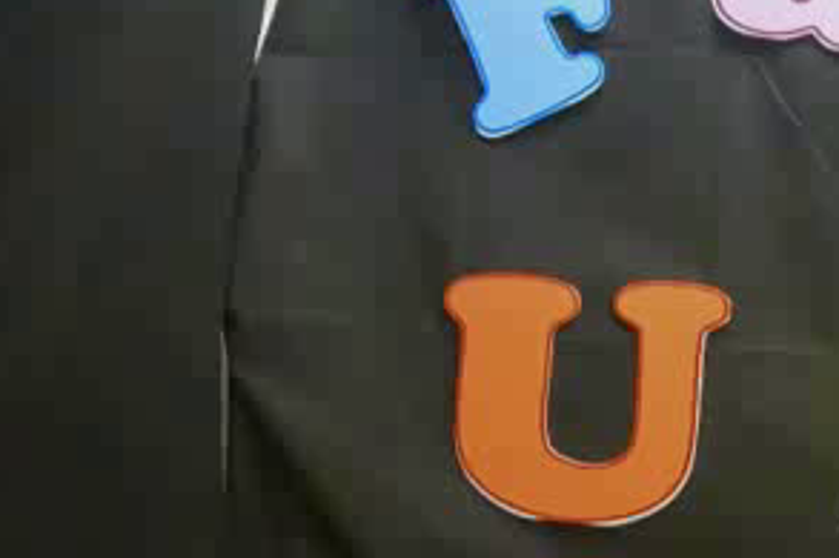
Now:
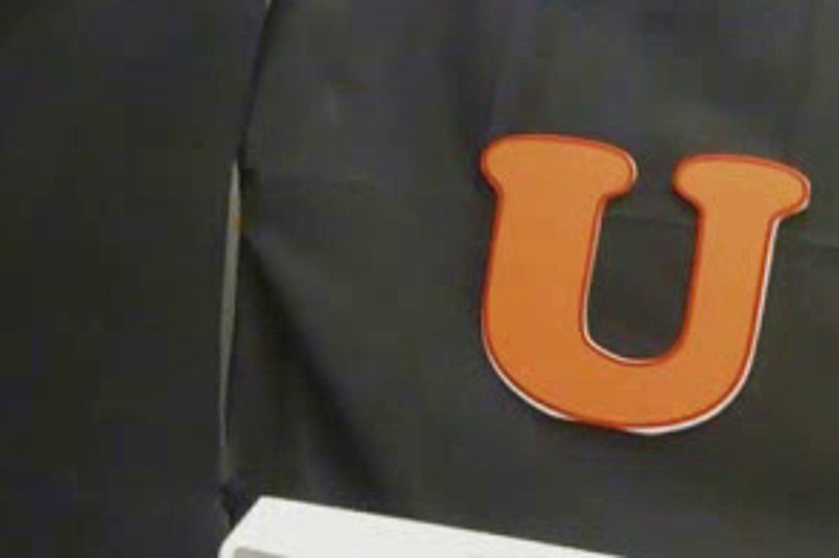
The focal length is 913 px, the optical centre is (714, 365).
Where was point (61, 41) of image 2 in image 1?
[62, 197]
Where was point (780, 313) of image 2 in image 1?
[714, 412]
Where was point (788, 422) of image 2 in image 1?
[728, 503]
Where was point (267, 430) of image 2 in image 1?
[268, 547]
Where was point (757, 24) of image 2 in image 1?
[672, 161]
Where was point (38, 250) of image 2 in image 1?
[55, 387]
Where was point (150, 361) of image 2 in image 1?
[158, 485]
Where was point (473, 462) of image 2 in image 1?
out of view
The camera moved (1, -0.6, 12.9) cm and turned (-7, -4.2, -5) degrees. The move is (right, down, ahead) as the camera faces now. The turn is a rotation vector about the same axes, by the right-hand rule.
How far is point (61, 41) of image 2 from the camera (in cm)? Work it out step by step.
Match in image 1: (62, 197)
Lens distortion: too large to triangulate
Depth by eye ≈ 61.3 cm
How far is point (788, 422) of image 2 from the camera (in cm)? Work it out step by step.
Match in image 1: (728, 503)
Lens distortion: too large to triangulate
Depth by eye ≈ 82.1 cm
